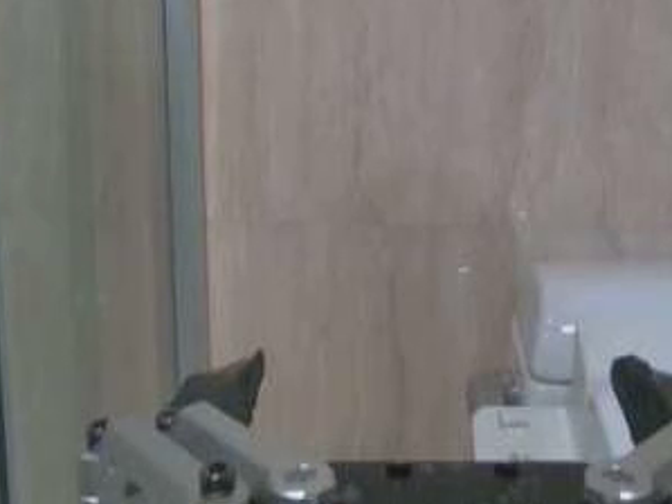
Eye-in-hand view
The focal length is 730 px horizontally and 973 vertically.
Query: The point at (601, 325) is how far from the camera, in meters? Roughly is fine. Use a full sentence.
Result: The depth of the point at (601, 325) is 0.64 m.
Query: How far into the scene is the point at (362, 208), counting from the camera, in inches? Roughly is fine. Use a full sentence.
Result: The estimated depth of the point at (362, 208) from the camera is 35 in.
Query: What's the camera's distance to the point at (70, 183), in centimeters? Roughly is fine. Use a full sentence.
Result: In this image, the depth of the point at (70, 183) is roughly 77 cm.
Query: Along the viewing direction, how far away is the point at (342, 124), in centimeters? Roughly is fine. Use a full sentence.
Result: Along the camera's viewing axis, the point at (342, 124) is 86 cm out.
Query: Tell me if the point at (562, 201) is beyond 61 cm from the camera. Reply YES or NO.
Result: YES
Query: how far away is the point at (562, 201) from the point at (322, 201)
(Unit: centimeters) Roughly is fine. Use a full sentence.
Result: The actual distance between the point at (322, 201) and the point at (562, 201) is close to 29 cm.
